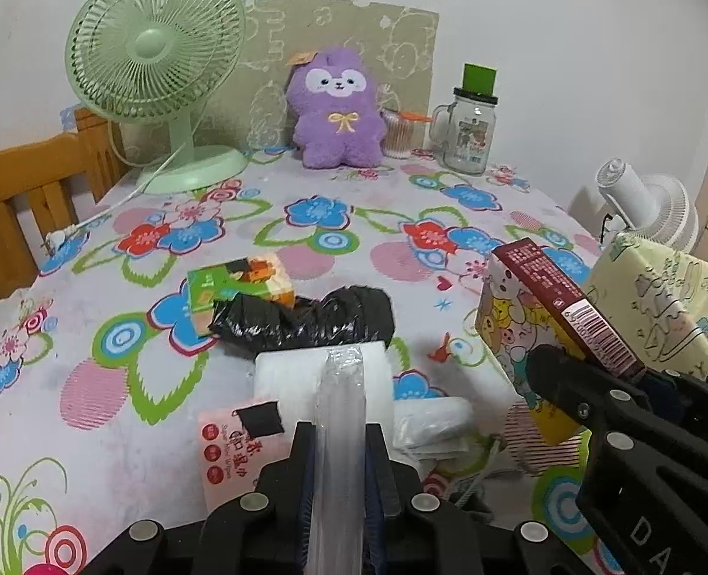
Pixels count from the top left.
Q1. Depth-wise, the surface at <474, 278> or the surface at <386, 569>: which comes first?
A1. surface at <386, 569>

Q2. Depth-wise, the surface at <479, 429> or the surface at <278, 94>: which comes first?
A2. surface at <479, 429>

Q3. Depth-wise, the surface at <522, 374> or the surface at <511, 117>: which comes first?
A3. surface at <522, 374>

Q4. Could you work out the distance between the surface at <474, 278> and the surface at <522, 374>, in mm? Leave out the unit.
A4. 188

